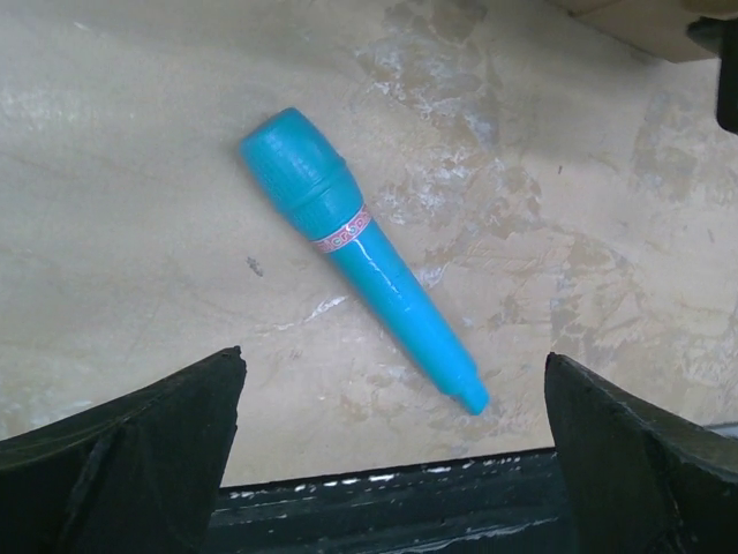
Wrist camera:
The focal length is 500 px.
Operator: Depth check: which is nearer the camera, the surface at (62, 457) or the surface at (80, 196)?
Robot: The surface at (62, 457) is in front.
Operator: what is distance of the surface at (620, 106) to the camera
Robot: It's 0.347 m away.
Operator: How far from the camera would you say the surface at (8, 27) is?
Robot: Around 0.237 m.
